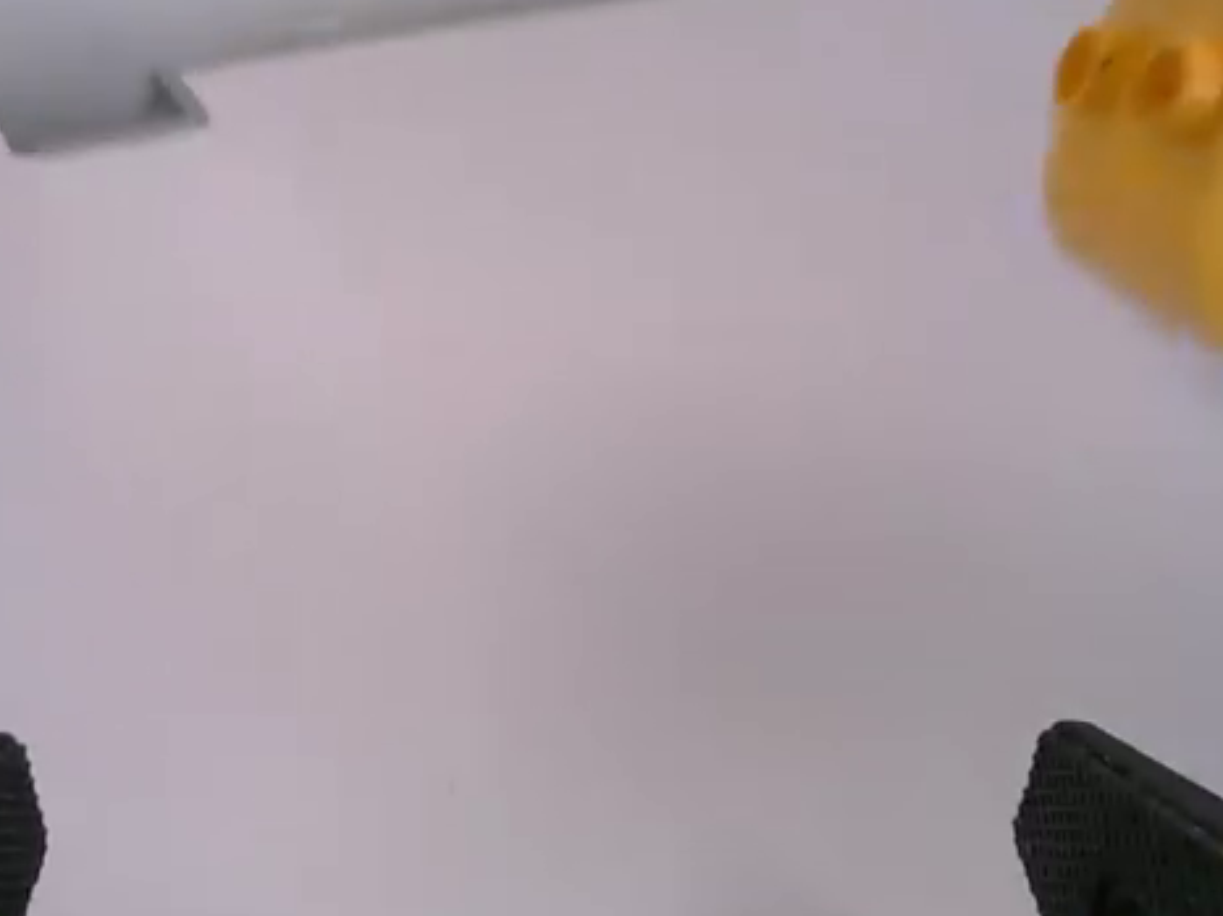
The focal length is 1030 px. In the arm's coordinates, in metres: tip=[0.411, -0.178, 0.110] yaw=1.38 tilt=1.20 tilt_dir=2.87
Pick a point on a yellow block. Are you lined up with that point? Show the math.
Yellow block: pixel (1213, 87)
Where the gripper would land, going straight down: below the picture
Offset right in the picture ≈ 0.054 m
Offset up in the picture ≈ 0.049 m
Picture right, in the arm's axes = (cos(yaw), sin(yaw)) = (cos(1.38), sin(1.38)) = (0.190, 0.982)
Picture up, in the arm's axes = (-sin(yaw), cos(yaw)) = (-0.982, 0.190)
Move = offset right × picture right + offset up × picture up = 0.054 × (0.190, 0.982) + 0.049 × (-0.982, 0.190) = (-0.038, 0.062) m
Target = tip + move = (0.411, -0.178) + (-0.038, 0.062) = (0.373, -0.116) m
Distance to move = √((-0.038)² + 0.062²) = 0.073 m
Lined up (within 0.02 m)? 0.073 ≥ 0.02, so no
